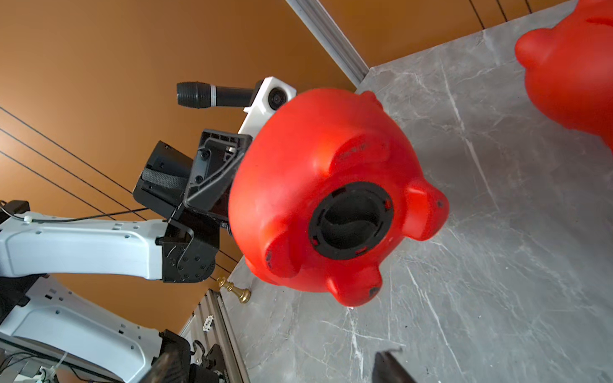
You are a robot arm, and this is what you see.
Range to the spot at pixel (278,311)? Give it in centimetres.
The camera is 50.0 centimetres from the spot at pixel (278,311).
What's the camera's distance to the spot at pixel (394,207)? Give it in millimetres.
142 millimetres.
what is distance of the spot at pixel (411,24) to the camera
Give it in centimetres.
I'd estimate 64.6 centimetres.
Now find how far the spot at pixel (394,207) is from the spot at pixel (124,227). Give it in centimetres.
~31.5 centimetres
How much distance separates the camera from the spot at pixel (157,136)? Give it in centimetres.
65.2 centimetres from the camera.
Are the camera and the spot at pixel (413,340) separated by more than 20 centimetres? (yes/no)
Yes
